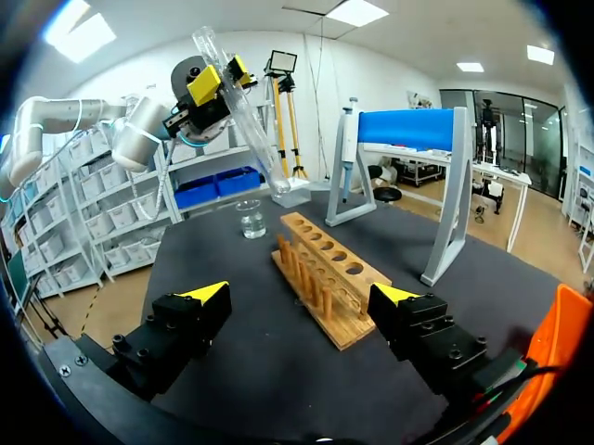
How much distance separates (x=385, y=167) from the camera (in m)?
3.019

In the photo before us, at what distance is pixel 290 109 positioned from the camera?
190.9cm

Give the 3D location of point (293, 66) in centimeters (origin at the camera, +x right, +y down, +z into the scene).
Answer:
(-7.0, -144.8, 147.9)

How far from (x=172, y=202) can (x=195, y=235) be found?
1342 mm

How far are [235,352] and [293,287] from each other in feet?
0.459

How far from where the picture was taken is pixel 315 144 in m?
2.612

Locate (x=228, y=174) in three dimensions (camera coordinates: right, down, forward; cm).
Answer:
(-83.0, -48.1, 211.2)

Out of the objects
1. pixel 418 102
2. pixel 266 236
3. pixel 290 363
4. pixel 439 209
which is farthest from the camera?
pixel 418 102

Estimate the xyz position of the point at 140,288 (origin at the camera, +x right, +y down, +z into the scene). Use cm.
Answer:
(-155.4, 70.1, 132.2)

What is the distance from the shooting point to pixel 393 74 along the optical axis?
284.4 centimetres

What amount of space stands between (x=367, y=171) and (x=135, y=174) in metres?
1.937

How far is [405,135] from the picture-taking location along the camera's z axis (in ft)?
0.920

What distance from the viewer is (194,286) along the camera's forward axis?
1.093ft

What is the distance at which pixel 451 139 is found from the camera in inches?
8.13

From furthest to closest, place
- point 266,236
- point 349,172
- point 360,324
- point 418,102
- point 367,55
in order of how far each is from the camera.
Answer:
point 418,102, point 367,55, point 266,236, point 349,172, point 360,324

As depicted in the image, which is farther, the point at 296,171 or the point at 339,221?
the point at 296,171

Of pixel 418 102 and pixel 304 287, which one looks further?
pixel 418 102

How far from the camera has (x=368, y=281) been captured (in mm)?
189

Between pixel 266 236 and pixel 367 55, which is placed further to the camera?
pixel 367 55

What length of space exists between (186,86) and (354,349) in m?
0.401

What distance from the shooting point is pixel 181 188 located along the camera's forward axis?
1.764 meters

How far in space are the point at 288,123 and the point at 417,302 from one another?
8.460 feet

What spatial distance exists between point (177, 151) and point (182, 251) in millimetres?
1400
